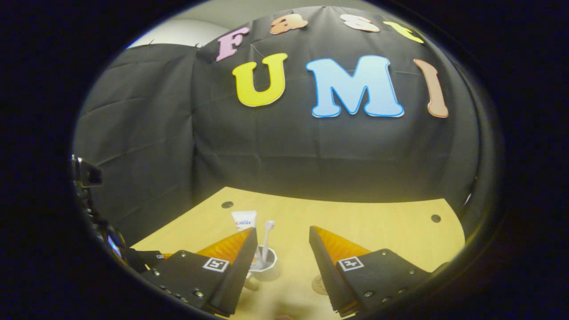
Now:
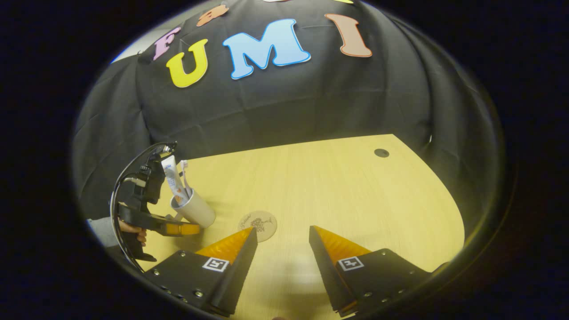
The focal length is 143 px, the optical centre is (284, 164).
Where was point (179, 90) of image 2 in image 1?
[243, 108]
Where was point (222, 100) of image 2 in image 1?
[296, 137]
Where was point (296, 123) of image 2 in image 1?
[370, 182]
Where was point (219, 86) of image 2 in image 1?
[294, 118]
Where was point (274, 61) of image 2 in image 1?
[366, 108]
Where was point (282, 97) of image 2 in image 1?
[366, 151]
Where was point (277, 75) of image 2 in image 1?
[364, 125]
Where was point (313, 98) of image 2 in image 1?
[394, 158]
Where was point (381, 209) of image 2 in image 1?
out of view
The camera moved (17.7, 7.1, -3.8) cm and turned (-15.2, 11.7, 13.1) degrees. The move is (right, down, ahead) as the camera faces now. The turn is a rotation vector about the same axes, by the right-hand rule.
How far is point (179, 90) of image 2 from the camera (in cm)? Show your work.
Same point in image 1: (243, 108)
Lens distortion: too large to triangulate
Depth ≈ 52.1 cm
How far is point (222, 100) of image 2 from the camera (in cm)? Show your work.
Same point in image 1: (296, 137)
Lens distortion: too large to triangulate
Depth ≈ 56.5 cm
